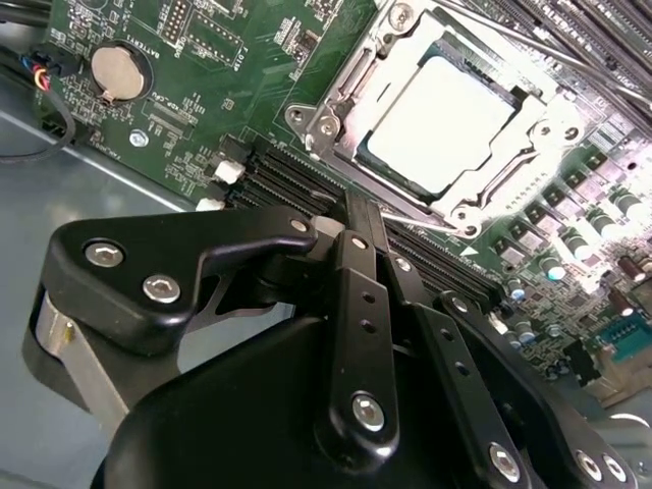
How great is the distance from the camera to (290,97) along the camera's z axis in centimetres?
15.9

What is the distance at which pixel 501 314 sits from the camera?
19.5 cm

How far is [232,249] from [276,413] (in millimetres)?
40

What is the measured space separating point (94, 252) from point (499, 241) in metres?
0.170

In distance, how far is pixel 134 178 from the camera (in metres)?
0.181

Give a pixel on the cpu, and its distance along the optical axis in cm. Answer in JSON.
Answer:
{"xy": [441, 124], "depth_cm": 15.3}

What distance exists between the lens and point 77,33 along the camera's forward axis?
5.96 inches

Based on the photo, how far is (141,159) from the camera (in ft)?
0.588

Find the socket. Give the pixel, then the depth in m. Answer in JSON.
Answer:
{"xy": [336, 113], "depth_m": 0.156}

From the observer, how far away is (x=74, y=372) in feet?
0.236

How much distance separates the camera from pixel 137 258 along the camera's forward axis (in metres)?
0.075

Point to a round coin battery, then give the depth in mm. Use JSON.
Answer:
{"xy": [115, 72], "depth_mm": 153}

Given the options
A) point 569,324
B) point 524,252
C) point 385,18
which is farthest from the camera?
point 569,324

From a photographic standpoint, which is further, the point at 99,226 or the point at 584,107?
the point at 584,107

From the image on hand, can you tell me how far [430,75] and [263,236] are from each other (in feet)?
0.291

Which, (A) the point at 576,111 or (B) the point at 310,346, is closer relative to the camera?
(B) the point at 310,346

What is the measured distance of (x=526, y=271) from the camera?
0.650 feet

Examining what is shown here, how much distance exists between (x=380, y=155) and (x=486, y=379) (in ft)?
0.308

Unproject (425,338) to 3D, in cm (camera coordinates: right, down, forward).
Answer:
(2.2, 2.1, 8.9)

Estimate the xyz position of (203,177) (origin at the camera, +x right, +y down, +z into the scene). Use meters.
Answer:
(-0.055, -0.029, 0.182)
